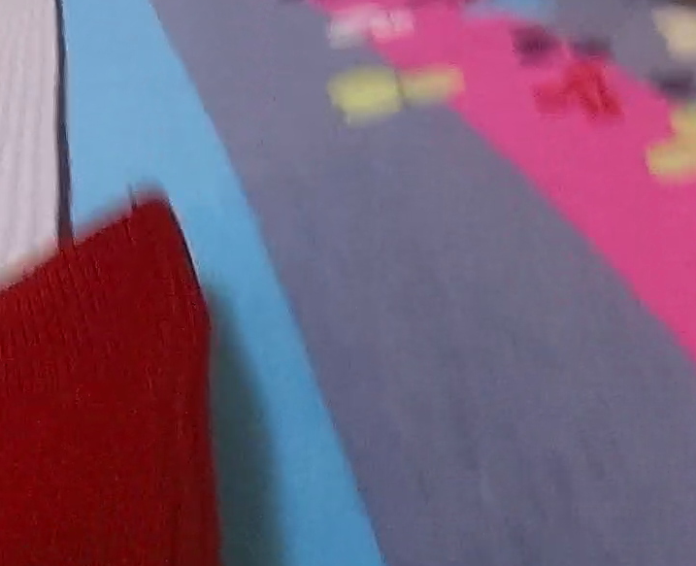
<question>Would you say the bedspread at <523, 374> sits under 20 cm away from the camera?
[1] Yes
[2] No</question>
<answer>[2] No</answer>
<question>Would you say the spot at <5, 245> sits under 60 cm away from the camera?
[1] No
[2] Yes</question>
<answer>[2] Yes</answer>
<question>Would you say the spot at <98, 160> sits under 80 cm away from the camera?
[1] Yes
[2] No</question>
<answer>[1] Yes</answer>
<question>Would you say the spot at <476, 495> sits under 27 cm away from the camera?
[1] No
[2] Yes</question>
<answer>[2] Yes</answer>
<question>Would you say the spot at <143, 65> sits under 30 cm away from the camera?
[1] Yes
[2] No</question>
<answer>[2] No</answer>
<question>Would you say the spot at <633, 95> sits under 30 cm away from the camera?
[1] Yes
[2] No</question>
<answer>[2] No</answer>
